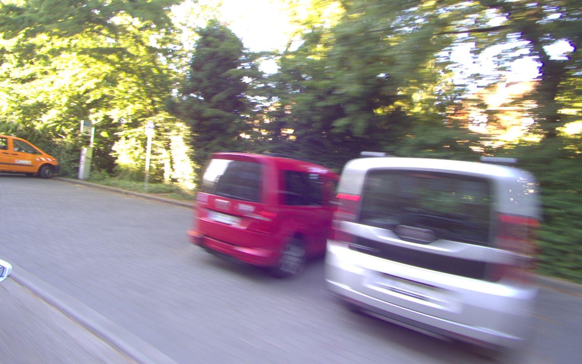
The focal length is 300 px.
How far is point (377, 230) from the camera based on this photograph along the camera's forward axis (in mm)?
3025

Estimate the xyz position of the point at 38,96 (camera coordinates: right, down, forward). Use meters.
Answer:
(-14.00, -4.95, 16.47)

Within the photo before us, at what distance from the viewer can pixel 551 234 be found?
631cm

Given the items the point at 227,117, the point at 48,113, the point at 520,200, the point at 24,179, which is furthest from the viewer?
the point at 48,113

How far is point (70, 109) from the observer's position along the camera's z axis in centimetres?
1657

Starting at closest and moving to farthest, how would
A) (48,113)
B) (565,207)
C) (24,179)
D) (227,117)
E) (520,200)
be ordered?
(520,200), (565,207), (227,117), (24,179), (48,113)

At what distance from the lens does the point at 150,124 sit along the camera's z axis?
43.7ft

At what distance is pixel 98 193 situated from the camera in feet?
40.2

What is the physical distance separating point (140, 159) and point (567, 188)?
16.3 metres

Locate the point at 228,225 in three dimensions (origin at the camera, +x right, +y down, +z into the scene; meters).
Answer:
(-0.93, 0.49, 4.36)

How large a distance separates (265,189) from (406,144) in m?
6.01

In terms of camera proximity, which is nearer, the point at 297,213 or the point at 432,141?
the point at 297,213

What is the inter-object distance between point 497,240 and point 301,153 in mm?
7992

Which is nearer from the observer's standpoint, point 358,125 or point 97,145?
point 358,125

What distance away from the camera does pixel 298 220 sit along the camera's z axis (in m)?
4.60

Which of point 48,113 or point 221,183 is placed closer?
point 221,183

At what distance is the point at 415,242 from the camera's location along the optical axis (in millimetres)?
2809

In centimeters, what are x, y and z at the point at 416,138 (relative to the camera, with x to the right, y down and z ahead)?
(339, -137, 820)

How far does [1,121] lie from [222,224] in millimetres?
22084

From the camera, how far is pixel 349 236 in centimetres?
323

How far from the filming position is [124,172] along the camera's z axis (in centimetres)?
1557

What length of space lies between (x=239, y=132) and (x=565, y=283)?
1054 centimetres

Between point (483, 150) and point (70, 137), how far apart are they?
1912 centimetres
